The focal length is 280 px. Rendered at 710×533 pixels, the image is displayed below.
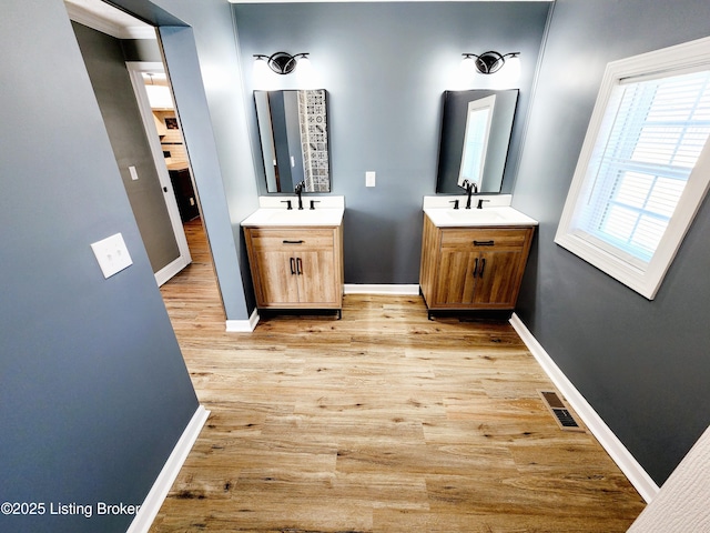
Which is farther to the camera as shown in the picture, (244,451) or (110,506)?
(244,451)

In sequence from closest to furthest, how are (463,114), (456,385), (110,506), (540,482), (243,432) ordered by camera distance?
(110,506) < (540,482) < (243,432) < (456,385) < (463,114)

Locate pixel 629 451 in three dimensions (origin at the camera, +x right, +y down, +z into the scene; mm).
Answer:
(1343, 904, 1353)

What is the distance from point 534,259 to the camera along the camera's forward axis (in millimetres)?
2115

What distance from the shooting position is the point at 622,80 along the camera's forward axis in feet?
4.67

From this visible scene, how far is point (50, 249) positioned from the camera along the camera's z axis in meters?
0.81

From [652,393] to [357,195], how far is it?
219cm

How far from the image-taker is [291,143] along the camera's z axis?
2338 mm

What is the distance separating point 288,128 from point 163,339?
183 cm

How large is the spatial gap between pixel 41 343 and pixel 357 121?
7.39 feet

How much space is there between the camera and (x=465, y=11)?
1.99 metres

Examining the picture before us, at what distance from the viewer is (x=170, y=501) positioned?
127cm

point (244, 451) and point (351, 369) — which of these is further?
point (351, 369)

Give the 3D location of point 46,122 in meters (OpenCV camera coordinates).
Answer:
(-0.89, -0.41, 0.79)

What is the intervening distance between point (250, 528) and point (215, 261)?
1631 mm

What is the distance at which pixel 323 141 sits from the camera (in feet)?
7.63

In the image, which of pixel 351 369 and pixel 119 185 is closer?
pixel 119 185

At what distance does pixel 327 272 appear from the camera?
2.27 meters

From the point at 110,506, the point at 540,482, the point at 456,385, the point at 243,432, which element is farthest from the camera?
the point at 456,385

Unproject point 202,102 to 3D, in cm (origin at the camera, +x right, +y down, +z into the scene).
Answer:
(-93, -100, 168)

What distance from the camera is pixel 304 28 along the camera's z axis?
2.04 m

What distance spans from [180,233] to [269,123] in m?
2.03

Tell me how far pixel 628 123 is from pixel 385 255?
1.83 m
